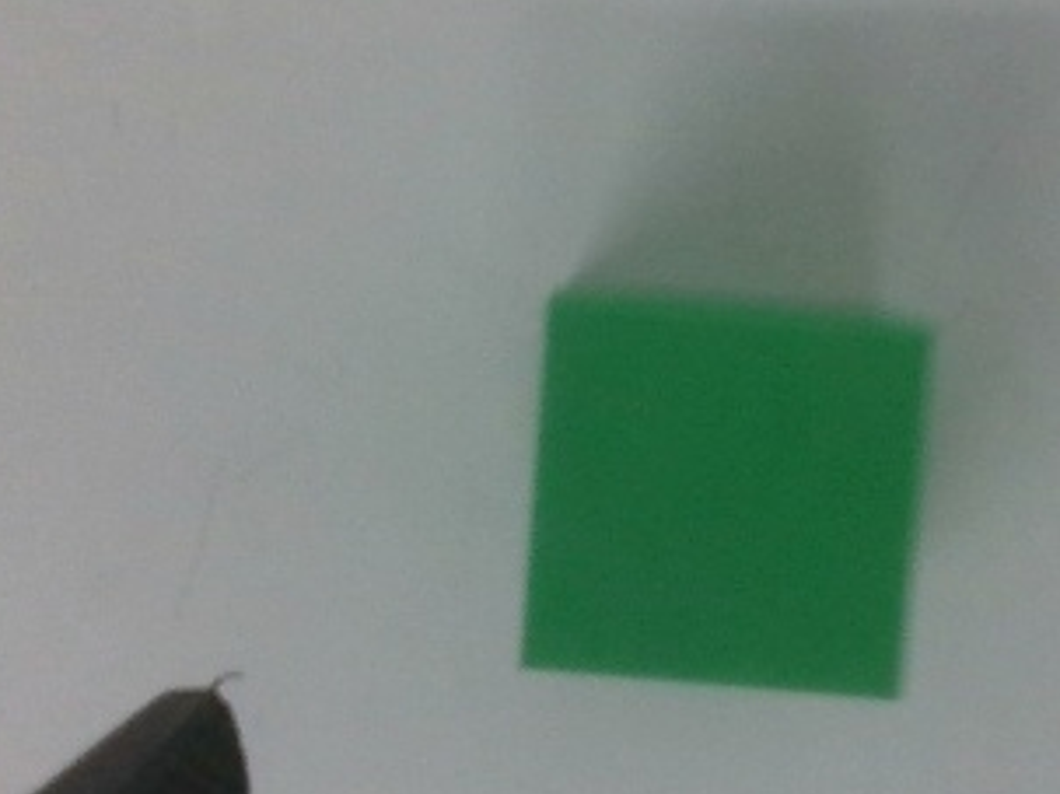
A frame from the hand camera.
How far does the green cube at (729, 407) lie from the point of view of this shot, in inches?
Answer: Looks like 7.8in.
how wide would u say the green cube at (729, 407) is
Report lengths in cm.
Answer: I'd put it at 4.8cm.
